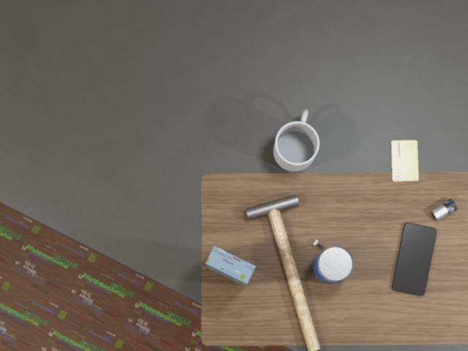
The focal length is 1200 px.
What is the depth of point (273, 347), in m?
3.217
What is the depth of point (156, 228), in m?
2.521
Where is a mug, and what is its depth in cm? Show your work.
Location: (296, 145)
Edges: (276, 161), (315, 131)
Apparent size = sqrt((315 - 276)**2 + (161 - 131)**2) = 49 px
Actual size ~ 10.2 cm
Distance = focal length * actual size / apparent size = 1200 * 10.2 / 49 = 249.8 cm
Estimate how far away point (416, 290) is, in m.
2.499
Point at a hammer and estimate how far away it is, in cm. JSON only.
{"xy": [288, 260], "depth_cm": 248.8}
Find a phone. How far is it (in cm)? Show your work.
Location: (414, 259)
Edges: (407, 293), (421, 225)
Apparent size = sqrt((421 - 407)**2 + (293 - 225)**2) = 69 px
Actual size ~ 14.6 cm
Distance = focal length * actual size / apparent size = 1200 * 14.6 / 69 = 253.9 cm
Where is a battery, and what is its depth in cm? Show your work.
Location: (444, 209)
Edges: (433, 216), (454, 203)
Apparent size = sqrt((454 - 433)**2 + (216 - 203)**2) = 25 px
Actual size ~ 5.1 cm
Distance = focal length * actual size / apparent size = 1200 * 5.1 / 25 = 244.8 cm
